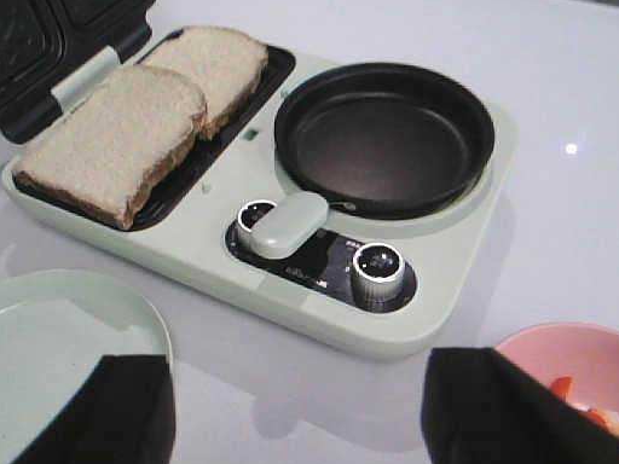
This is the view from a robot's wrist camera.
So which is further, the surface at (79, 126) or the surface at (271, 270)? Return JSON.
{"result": "surface at (79, 126)"}

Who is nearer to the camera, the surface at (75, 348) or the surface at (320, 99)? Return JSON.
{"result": "surface at (75, 348)"}

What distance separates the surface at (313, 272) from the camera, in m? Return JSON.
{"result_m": 0.383}

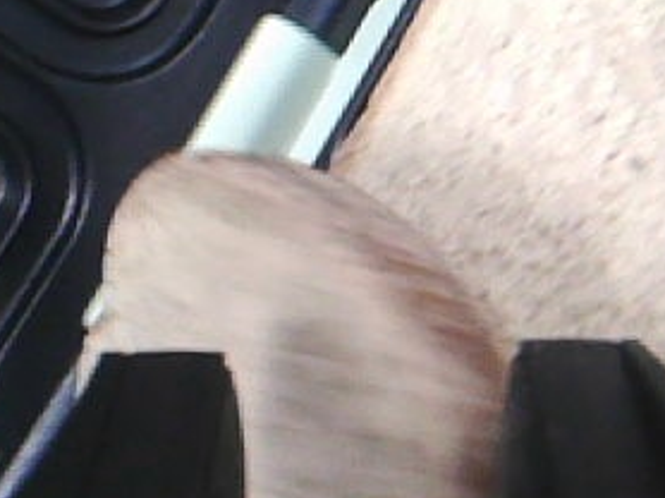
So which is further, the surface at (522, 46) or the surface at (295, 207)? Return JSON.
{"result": "surface at (522, 46)"}

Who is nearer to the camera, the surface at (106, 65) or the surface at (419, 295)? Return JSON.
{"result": "surface at (419, 295)"}

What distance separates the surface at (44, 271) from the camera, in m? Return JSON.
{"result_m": 0.244}

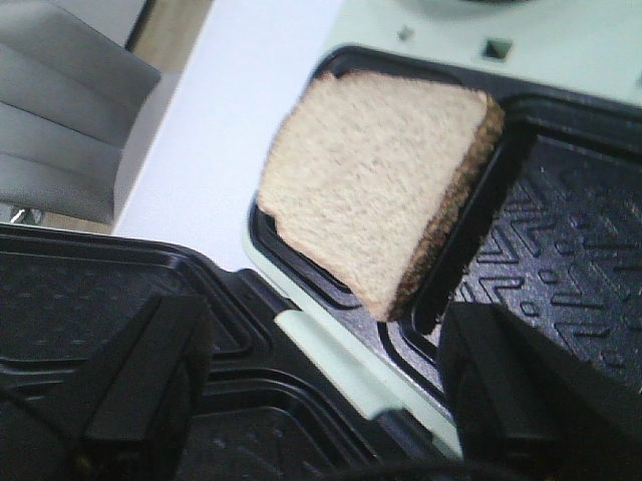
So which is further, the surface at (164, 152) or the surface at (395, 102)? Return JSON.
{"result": "surface at (164, 152)"}

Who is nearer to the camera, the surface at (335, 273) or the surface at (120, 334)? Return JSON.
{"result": "surface at (120, 334)"}

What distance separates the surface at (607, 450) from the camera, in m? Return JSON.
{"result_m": 0.066}

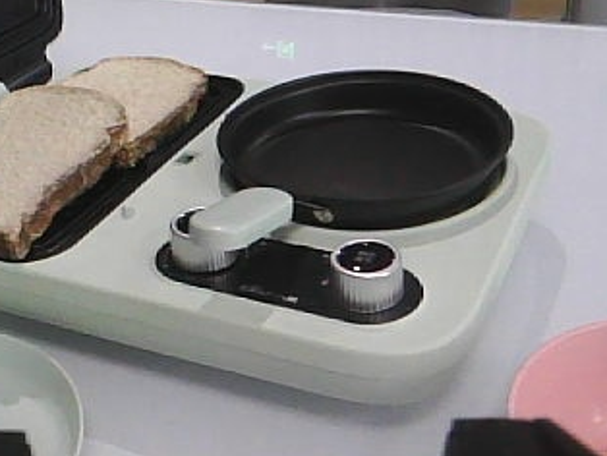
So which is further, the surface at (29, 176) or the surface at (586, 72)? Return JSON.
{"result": "surface at (586, 72)"}

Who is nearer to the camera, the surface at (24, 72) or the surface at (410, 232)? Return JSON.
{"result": "surface at (410, 232)"}

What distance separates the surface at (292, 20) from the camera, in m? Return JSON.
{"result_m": 0.928}

